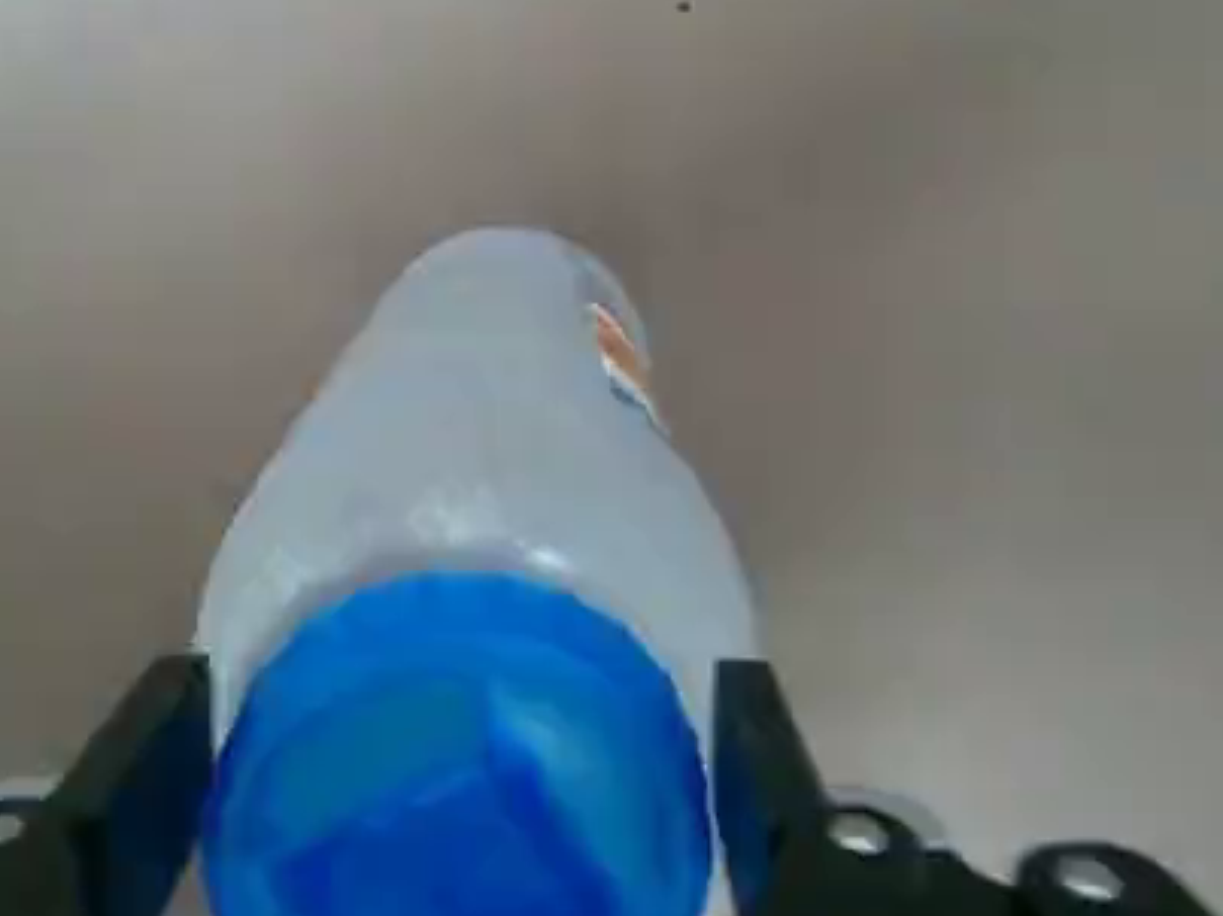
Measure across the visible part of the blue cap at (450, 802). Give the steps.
Actual size ≈ 5.5 cm
Opposite edges: (207, 802), (705, 802)
Size in pixels = 705 - 207 = 498 px
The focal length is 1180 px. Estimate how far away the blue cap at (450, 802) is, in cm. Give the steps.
Depth = focal length × actual size / size in pixels = 1180 × 5.5 / 498 = 13.0 cm
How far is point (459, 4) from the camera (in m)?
0.364
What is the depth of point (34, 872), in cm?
9.9
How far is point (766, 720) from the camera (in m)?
0.127
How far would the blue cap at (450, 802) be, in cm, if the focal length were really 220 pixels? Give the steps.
Depth = focal length × actual size / size in pixels = 220 × 5.5 / 498 = 2.4 cm
